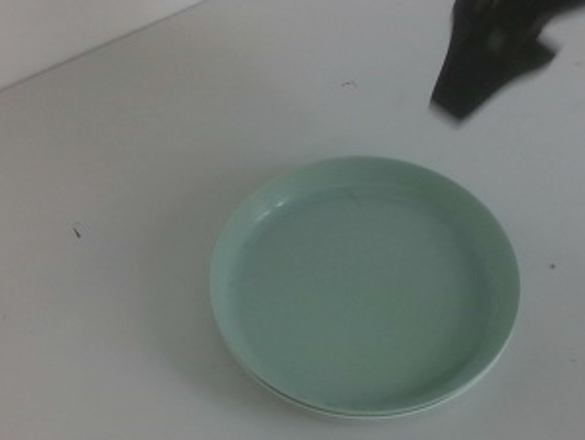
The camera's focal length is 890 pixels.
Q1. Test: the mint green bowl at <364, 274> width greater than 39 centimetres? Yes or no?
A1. No.

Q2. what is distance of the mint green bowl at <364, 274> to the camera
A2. It's roughly 55.8 centimetres from the lens.

